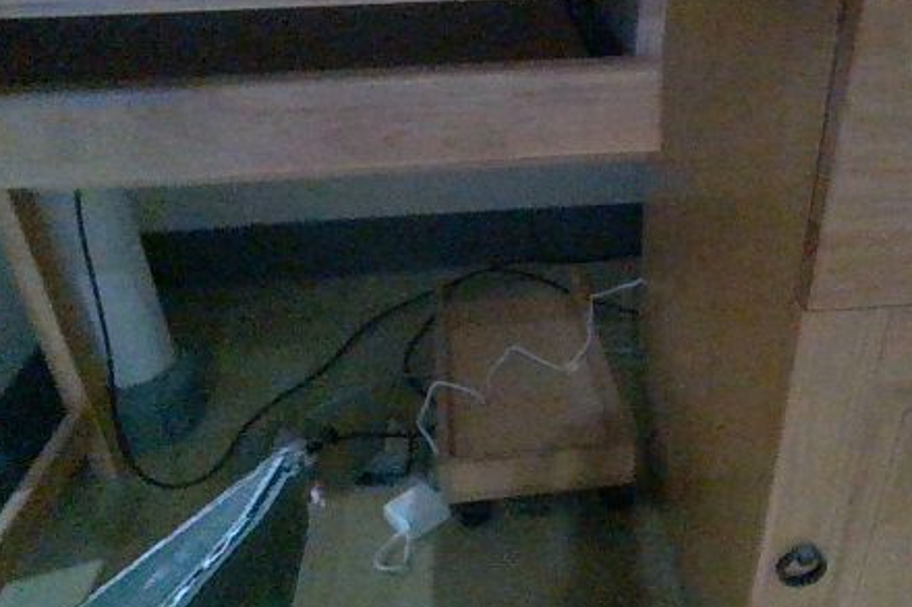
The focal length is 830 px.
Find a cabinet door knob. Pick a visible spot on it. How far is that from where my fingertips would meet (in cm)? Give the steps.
Where the fingertips would meet: pixel (635, 483), depth: about 10.0 cm
Cabinet door knob: pixel (799, 564), depth: about 65.8 cm
Ahead = object depth - fingertip depth = 65.8 - 10.0 = 55.8 cm
Right of the fingertips: about 17.5 cm
Down from the fingertips: about 19.1 cm
Distance = sqrt(ahead^2 + right^2 + down^2) = sqrt(55.8^2 + 17.5^2 + 19.1^2) = 61.5 cm
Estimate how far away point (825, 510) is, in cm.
62.7
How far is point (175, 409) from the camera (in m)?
1.18
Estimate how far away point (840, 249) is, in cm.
49.7
